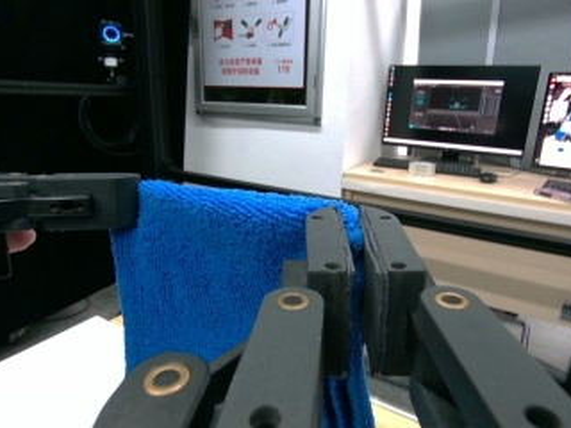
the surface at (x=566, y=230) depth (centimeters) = 113
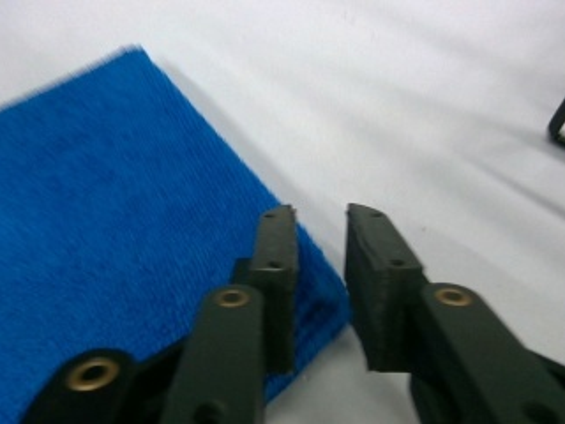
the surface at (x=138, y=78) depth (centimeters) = 17
